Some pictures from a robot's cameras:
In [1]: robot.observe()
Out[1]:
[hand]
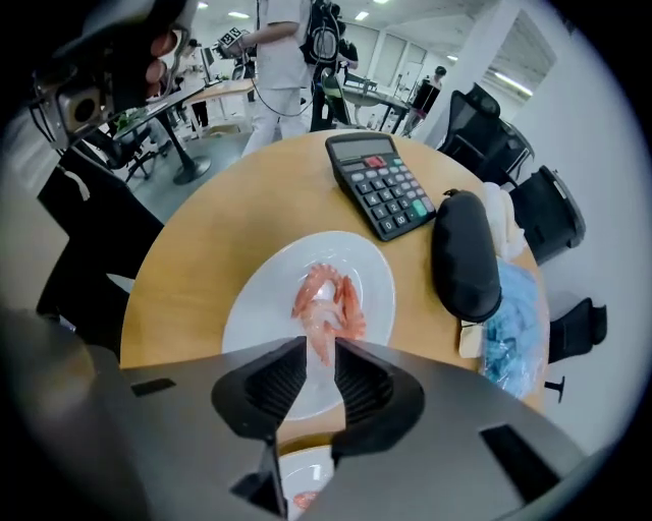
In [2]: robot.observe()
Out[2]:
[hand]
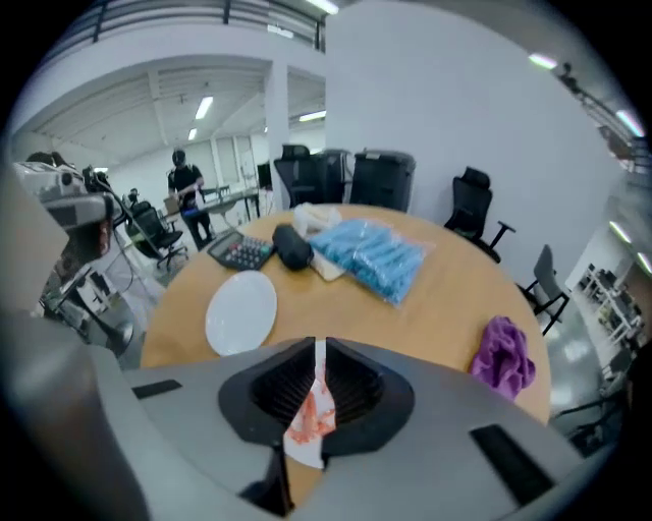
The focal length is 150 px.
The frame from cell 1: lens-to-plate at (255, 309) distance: 116 mm
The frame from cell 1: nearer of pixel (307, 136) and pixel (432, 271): pixel (432, 271)
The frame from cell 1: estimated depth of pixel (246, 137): 1328 mm
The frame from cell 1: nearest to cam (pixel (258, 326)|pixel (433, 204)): pixel (258, 326)
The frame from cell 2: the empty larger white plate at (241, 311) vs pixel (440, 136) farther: pixel (440, 136)
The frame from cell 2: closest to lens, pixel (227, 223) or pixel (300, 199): pixel (300, 199)
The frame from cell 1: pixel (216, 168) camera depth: 1103 mm
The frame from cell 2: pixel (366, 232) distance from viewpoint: 379 mm
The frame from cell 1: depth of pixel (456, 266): 119 mm
